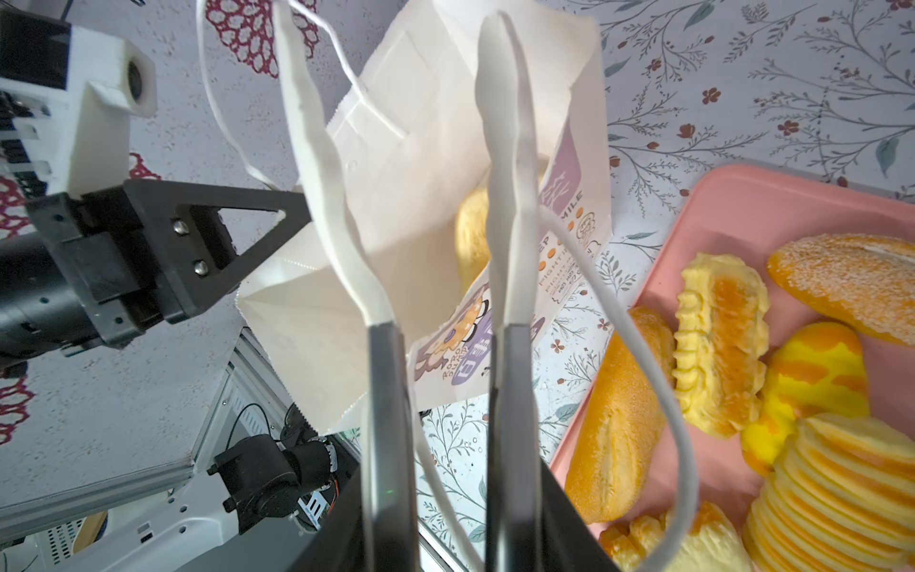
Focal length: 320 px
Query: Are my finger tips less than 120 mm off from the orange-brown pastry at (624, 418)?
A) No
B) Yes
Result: A)
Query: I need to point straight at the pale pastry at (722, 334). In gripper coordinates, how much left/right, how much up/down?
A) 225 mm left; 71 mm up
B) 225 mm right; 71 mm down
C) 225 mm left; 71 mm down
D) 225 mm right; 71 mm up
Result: B)
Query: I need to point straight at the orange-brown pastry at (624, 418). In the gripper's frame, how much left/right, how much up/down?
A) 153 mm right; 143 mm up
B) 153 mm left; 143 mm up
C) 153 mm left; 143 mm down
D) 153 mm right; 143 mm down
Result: D)
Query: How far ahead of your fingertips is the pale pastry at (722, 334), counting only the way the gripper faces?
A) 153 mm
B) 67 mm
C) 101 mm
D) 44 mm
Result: A)
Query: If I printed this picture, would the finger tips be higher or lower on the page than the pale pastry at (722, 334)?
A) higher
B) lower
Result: B)
